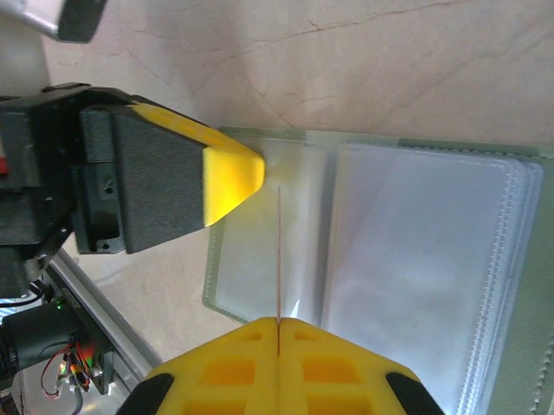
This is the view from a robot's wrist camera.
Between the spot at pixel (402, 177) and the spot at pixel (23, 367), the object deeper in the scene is the spot at pixel (23, 367).
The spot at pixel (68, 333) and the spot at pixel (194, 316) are 25 cm apart.
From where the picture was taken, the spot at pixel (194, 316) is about 24 cm away.
